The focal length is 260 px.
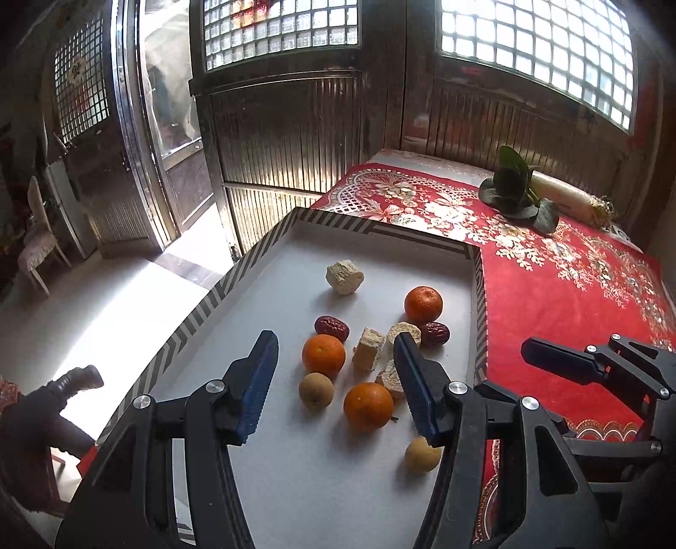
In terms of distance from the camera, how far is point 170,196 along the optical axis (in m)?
1.57

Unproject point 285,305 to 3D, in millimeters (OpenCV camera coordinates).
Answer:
(-46, 28, 239)

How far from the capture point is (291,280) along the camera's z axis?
0.862 ft

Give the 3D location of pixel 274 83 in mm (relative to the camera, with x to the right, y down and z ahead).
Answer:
(-194, -617, 652)

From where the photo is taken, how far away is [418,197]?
0.41m

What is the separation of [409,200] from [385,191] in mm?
44

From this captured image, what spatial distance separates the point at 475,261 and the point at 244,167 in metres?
0.95

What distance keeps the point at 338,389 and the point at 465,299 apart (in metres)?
0.15

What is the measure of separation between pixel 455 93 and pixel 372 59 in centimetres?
23.5

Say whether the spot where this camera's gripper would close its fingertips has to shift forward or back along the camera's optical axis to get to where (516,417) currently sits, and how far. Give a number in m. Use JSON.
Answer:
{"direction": "back", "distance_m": 0.071}

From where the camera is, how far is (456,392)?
0.07 meters

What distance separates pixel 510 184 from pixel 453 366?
1.201ft

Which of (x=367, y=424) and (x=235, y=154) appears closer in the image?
(x=367, y=424)

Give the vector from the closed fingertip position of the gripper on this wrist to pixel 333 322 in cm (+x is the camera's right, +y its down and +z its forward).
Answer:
(-0.1, 0.2, 7.5)

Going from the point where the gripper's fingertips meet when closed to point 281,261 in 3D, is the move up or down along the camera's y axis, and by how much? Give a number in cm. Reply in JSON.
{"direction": "up", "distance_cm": 5.1}

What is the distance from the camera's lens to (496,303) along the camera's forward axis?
0.24m

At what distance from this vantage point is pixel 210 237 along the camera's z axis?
5.654 feet

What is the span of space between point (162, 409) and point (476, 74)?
776 mm

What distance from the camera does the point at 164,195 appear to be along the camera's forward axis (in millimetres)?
1526

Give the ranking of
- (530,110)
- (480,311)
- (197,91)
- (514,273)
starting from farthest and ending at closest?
(197,91) → (530,110) → (514,273) → (480,311)

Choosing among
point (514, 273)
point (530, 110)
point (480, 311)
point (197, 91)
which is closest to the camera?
point (480, 311)

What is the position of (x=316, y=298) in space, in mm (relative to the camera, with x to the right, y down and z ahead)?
(-17, 22, 246)

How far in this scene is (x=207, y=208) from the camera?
2.04 metres

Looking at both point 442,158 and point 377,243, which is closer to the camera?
point 377,243

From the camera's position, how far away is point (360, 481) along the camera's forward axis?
0.13 metres

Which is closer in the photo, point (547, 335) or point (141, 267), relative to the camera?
point (547, 335)

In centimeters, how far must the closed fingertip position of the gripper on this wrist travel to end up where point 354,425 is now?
6.3
